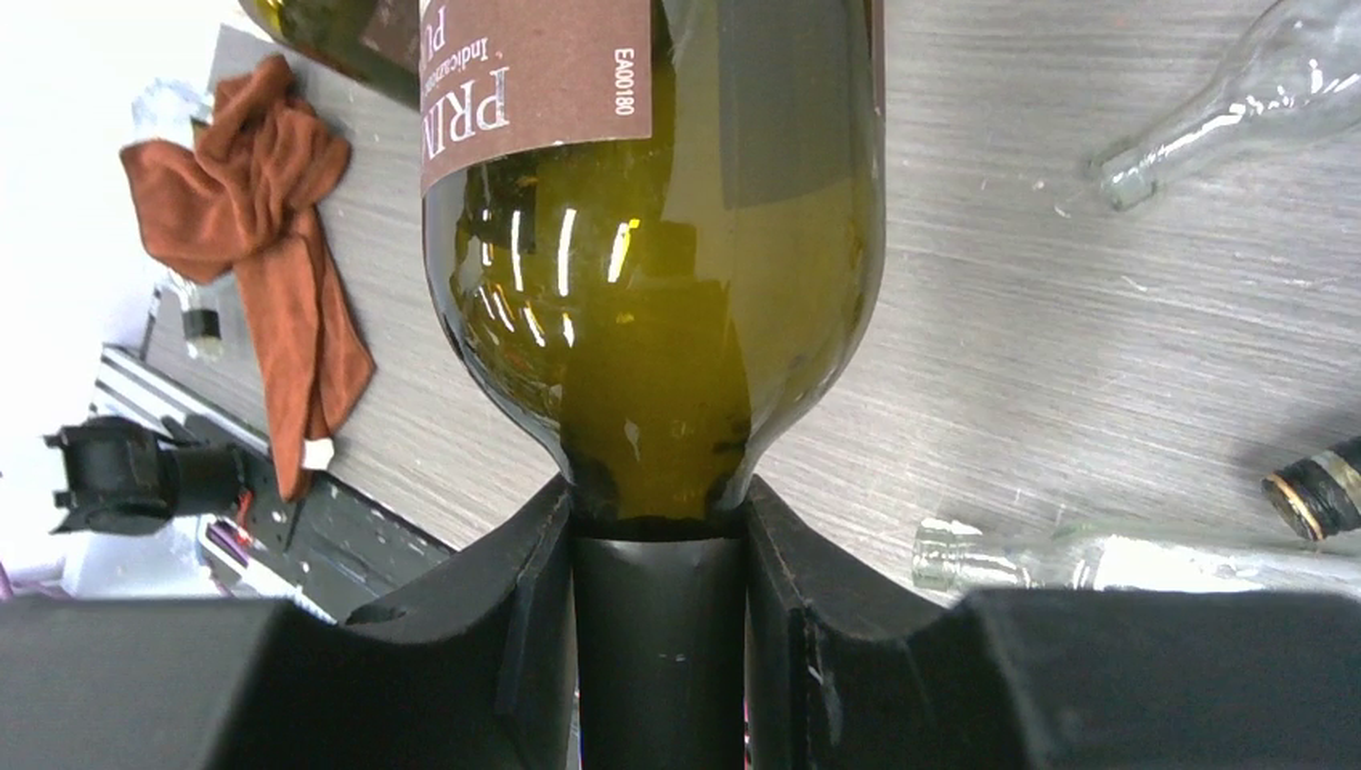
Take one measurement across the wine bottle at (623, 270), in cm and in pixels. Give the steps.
Real size ≈ 6.5 cm
Opposite edges: (427, 270), (880, 270)
Size in the image = 880 − 427 = 453 px
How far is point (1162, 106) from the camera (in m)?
0.322
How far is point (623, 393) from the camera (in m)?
0.091
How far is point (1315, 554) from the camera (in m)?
0.278
